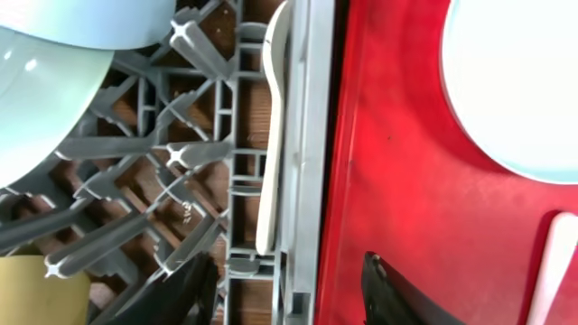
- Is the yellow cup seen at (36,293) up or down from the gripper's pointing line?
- To aim directly at the yellow cup seen at (36,293), the end effector must shift, in its own frame, down.
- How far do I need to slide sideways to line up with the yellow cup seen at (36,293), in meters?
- 0.132 meters left, approximately.
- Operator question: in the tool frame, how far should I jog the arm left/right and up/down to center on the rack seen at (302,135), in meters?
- The in-plane displacement from the gripper axis to the rack seen at (302,135) amounts to 0.006 meters right and 0.030 meters up.
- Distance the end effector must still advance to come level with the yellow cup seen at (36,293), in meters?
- Still 0.035 meters.
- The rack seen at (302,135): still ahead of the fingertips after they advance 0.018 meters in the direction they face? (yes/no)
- yes
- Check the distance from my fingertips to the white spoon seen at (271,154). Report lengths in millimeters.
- The white spoon seen at (271,154) is 81 millimeters away.
